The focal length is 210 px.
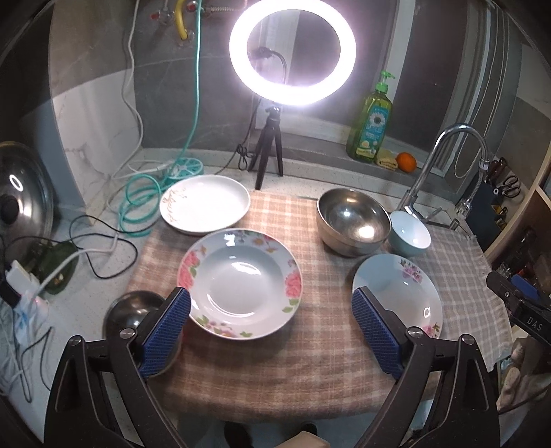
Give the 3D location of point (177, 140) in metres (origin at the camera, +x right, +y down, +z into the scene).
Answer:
(-0.280, -0.267, 0.551)

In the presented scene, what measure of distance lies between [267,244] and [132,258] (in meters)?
0.267

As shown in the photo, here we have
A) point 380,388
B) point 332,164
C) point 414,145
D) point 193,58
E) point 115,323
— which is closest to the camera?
point 115,323

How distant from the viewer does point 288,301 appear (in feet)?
0.927

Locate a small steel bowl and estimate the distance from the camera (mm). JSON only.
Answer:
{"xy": [132, 312], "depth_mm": 213}

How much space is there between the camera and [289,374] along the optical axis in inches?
9.09

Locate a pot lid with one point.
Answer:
(20, 203)

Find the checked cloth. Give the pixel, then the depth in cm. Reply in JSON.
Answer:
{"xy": [310, 362], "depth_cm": 24.5}

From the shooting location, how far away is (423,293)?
315mm

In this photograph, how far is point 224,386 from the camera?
209 millimetres

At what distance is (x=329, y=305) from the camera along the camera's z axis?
30.9 centimetres

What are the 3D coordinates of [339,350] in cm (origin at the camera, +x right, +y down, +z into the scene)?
(9.7, 17.5, 25.8)

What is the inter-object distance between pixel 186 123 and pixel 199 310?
19.89 inches

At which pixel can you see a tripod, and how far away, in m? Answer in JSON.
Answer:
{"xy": [272, 127], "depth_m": 0.457}

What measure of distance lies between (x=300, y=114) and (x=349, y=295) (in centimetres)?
55.6

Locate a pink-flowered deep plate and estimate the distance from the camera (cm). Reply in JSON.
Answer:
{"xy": [240, 283], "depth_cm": 31.5}

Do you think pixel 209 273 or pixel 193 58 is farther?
pixel 193 58

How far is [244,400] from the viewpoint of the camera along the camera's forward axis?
19.9cm

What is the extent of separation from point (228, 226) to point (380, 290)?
288 millimetres

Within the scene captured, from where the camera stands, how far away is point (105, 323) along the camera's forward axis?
18.2 centimetres

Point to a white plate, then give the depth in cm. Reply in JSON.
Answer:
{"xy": [205, 203], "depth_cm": 43.0}

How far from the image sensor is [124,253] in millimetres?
349

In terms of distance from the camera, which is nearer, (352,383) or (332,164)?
(352,383)
